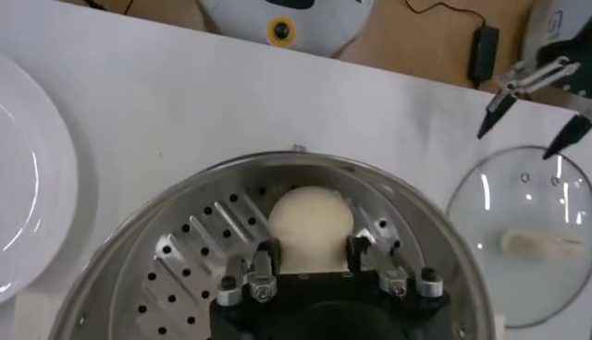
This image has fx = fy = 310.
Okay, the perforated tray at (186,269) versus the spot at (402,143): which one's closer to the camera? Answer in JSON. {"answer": "perforated tray at (186,269)"}
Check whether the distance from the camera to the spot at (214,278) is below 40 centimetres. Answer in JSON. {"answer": true}
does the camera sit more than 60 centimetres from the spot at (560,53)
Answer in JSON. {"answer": false}
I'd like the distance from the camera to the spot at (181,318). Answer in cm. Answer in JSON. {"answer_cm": 25.3}
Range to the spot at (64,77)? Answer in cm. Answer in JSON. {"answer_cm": 35.1}
